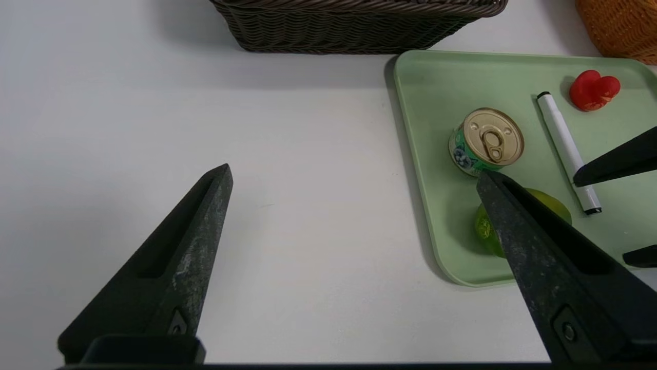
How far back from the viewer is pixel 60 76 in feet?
1.022

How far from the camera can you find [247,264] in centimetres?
27.6

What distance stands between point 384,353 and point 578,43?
50.2 cm

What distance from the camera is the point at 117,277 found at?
73mm

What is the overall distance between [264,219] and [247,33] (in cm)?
18.0

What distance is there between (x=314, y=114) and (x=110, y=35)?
0.744 feet

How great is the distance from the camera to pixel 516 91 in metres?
0.405

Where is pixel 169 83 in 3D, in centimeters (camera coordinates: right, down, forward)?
(-15.8, -10.3, 32.8)

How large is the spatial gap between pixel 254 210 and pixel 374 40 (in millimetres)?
224

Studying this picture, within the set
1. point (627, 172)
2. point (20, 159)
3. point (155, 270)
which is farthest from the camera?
point (20, 159)

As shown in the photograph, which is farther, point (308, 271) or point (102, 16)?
point (102, 16)

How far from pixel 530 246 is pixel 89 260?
29.6 cm

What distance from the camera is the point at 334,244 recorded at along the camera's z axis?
295 millimetres

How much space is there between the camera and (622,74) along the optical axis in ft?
1.477

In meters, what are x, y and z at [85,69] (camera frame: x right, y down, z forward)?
(-0.236, -0.114, 0.319)

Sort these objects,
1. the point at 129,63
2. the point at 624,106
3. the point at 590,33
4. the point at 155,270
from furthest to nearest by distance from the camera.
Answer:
the point at 590,33
the point at 624,106
the point at 129,63
the point at 155,270

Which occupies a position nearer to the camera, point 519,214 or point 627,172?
point 519,214

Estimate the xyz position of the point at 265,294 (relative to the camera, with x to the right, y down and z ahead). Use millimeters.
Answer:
(-51, 88, 270)

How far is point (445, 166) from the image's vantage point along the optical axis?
345mm

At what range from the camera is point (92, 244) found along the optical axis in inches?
10.27

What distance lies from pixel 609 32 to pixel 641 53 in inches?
1.89

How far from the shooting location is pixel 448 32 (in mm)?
355

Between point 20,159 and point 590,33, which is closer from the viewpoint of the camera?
point 20,159
